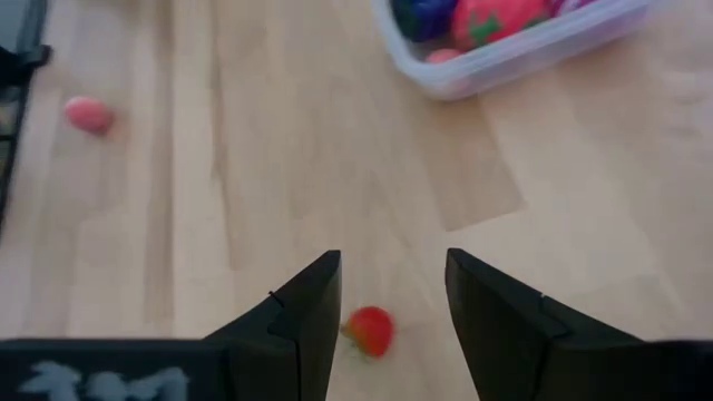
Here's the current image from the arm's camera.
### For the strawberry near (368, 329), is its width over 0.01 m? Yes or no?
yes

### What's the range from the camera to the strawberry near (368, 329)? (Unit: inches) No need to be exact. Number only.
7

